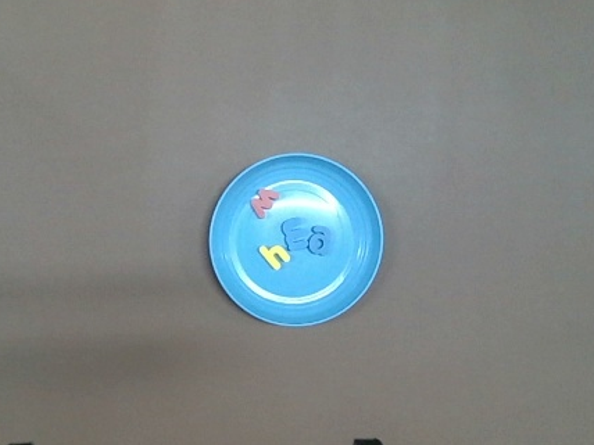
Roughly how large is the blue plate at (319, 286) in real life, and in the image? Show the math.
Real size ≈ 19.9 cm
Edge pixels: (208, 239), (383, 239)
Apparent size = 383 − 208 = 175 px
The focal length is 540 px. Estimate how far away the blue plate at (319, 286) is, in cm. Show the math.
Distance = focal length × real size / apparent size = 540 × 19.9 / 175 = 61.4 cm
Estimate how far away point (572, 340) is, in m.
0.65
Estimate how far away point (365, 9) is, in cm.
61.2
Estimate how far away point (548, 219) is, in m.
0.63
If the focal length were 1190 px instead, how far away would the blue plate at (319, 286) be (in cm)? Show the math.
Distance = focal length × real size / apparent size = 1190 × 19.9 / 175 = 135.3 cm
